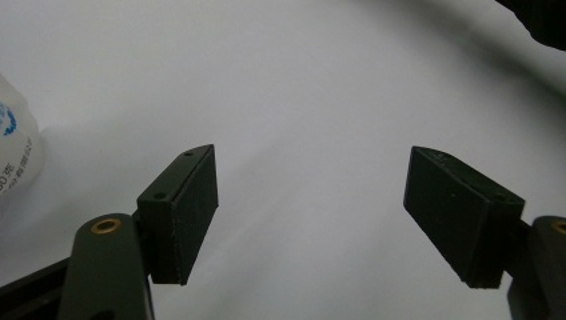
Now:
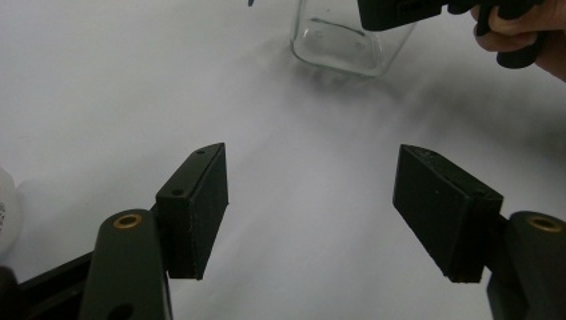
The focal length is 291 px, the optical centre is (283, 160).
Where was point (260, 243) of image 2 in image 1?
[255, 195]
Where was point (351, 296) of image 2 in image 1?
[336, 247]
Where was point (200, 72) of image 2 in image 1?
[208, 47]
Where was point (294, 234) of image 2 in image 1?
[286, 190]
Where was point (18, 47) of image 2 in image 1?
[46, 16]
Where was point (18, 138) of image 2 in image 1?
[43, 91]
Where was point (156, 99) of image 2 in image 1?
[167, 67]
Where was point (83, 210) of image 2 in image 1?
[97, 155]
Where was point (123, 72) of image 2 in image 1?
[138, 43]
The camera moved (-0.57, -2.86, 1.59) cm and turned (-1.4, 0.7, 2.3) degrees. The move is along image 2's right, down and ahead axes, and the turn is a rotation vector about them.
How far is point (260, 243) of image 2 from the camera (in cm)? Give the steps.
In image 1: (255, 195)
Lens distortion: small
Corrected for the turn = (255, 195) rotated by (1.4, -0.7, -2.3) degrees = (253, 189)
Disparity in y = 189 − 243 = -54 px
Pixels from centre = 189 − 160 = 29 px
Depth = (focal length × move down − pixels from centre × move ahead) ÷ disparity = (291 × (-2.86) − 29 × 1.59) ÷ (-54) = (-832.26 − 46.11) ÷ (-54) = -878.37 ÷ (-54) = 16.3 cm
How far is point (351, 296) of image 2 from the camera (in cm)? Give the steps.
In image 1: (336, 247)
Lens distortion: small
Corrected for the turn = (336, 247) rotated by (1.4, -0.7, -2.3) degrees = (335, 237)
Disparity in y = 237 − 296 = -59 px
Pixels from centre = 237 − 160 = 77 px
Depth = (focal length × move down − pixels from centre × move ahead) ÷ disparity = (291 × (-2.86) − 77 × 1.59) ÷ (-59) = (-832.26 − 122.43) ÷ (-59) = -954.69 ÷ (-59) = 16.2 cm
